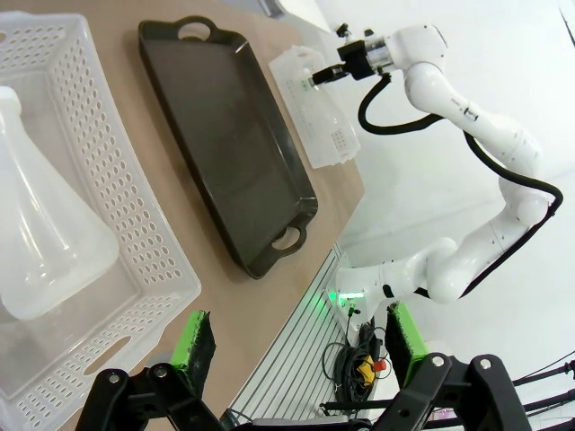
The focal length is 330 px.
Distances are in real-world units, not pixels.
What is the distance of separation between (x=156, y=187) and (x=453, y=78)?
61.16 inches

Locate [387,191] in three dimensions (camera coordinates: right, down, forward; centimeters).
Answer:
(56.4, -15.8, 177.4)

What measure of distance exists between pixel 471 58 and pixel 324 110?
1.13 m

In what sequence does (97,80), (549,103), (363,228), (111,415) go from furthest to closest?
(363,228), (549,103), (97,80), (111,415)

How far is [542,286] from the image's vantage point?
1.45 meters

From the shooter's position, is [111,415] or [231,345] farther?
[231,345]

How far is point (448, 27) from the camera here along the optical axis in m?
1.25

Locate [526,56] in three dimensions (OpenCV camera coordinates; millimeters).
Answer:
(1172, -805, 1143)

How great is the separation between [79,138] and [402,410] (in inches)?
12.67

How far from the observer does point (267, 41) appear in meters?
0.73

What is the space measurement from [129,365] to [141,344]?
20 mm

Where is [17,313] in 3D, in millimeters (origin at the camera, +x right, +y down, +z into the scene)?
(-173, 60, 150)

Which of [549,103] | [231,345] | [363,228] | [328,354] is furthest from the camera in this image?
[363,228]

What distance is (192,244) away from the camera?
38.6cm

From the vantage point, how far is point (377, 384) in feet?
3.48

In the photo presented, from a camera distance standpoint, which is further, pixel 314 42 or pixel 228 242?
pixel 314 42

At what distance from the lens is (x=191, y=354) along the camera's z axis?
3.97 inches

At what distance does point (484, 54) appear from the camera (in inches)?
48.88

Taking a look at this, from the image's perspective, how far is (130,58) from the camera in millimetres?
355

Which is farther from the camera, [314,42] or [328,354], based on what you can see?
[314,42]

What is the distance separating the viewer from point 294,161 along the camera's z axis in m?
0.63

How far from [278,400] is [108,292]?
1.746 ft

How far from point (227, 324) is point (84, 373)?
219 millimetres
